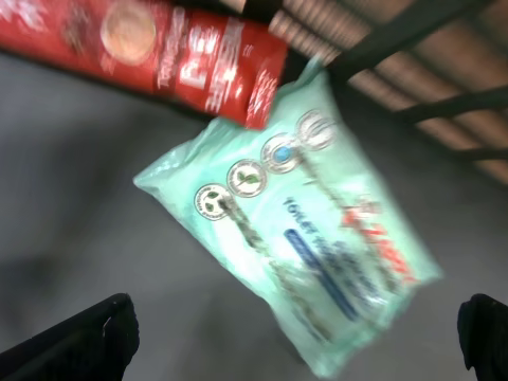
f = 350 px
Q: Is the gripper's aim off the red Nescafe sachet at (x=200, y=57) by no more than 1 inch?
A: no
Q: Please report the distance between the fingertips and the pale-green plastic packet at (x=275, y=194).
A: 1.9 inches
Q: Find the depth of the red Nescafe sachet at (x=200, y=57).
A: 4.4 inches
